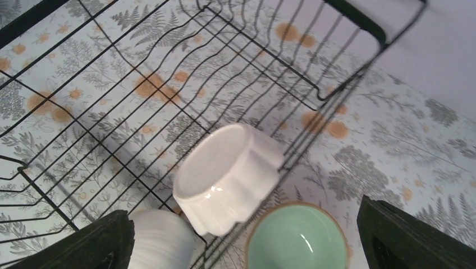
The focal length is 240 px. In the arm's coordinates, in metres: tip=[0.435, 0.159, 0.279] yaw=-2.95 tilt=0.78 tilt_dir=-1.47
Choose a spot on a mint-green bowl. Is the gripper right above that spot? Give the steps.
Mint-green bowl: at (297, 238)
Spot straight below the gripper: (233, 221)
Offset right in the image ≈ 0.086 m
Offset up in the image ≈ -0.022 m
Image right, in the arm's axes = (cos(yaw), sin(yaw)) = (cos(-2.95), sin(-2.95)) = (-0.982, -0.190)
Image up, in the arm's axes = (-sin(yaw), cos(yaw)) = (0.190, -0.982)
Move = offset right × image right + offset up × image up = 0.086 × (-0.982, -0.190) + (-0.022) × (0.190, -0.982) = (-0.089, 0.005) m
New position = tip + move = (0.435, 0.159) + (-0.089, 0.005) = (0.346, 0.164) m
Distance to move = √((-0.089)² + 0.005²) = 0.089 m
Lined up (within 0.02 m)? 0.089 ≥ 0.02, so no
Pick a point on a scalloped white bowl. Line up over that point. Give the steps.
Scalloped white bowl: at (227, 177)
Spot straight below the gripper: (233, 221)
Offset right in the image ≈ -0.007 m
Offset up in the image ≈ 0.040 m
Image right, in the arm's axes = (cos(yaw), sin(yaw)) = (cos(-2.95), sin(-2.95)) = (-0.982, -0.190)
Image up, in the arm's axes = (-sin(yaw), cos(yaw)) = (0.190, -0.982)
Move = offset right × image right + offset up × image up = -0.007 × (-0.982, -0.190) + 0.040 × (0.190, -0.982) = (0.014, -0.038) m
New position = tip + move = (0.435, 0.159) + (0.014, -0.038) = (0.449, 0.121) m
Distance to move = √(0.014² + (-0.038)²) = 0.040 m
Lined up to begin with (within 0.02 m)? 0.040 ≥ 0.02, so no
